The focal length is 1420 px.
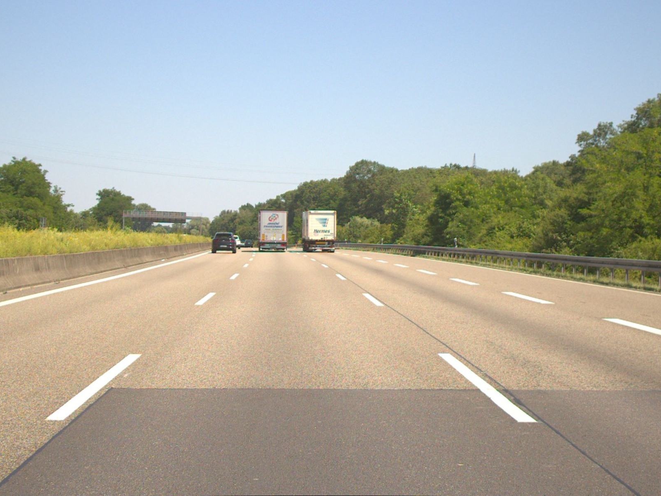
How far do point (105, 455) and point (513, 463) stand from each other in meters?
2.73

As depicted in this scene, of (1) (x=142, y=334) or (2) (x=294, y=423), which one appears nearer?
(2) (x=294, y=423)

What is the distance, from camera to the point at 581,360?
17.1m

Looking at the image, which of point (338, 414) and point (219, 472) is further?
point (338, 414)

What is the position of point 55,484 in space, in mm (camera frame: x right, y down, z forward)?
(-1656, 1418, 8527)

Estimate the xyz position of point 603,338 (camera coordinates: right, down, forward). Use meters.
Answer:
(3.93, 1.30, 20.44)

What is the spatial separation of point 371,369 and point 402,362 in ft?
3.76

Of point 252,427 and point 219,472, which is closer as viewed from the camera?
point 219,472

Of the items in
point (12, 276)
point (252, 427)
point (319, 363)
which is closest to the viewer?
point (252, 427)

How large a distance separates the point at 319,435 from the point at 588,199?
55974mm

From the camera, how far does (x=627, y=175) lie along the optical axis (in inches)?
2179

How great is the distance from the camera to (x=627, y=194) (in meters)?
54.9

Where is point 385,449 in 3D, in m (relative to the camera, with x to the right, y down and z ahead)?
(0.38, 1.40, 9.92)

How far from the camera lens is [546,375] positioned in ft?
49.9

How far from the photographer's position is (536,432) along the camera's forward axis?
10.9 meters

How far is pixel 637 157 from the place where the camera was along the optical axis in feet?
192

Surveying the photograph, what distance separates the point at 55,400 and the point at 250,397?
1743mm

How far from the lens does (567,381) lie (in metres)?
14.7

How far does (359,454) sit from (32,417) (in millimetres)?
3168

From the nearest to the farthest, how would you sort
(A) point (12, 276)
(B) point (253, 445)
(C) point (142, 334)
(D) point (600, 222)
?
(B) point (253, 445) → (C) point (142, 334) → (A) point (12, 276) → (D) point (600, 222)

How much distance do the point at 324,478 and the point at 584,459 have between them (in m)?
2.04

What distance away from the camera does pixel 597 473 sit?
9080 mm

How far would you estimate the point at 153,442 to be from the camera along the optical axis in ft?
33.6
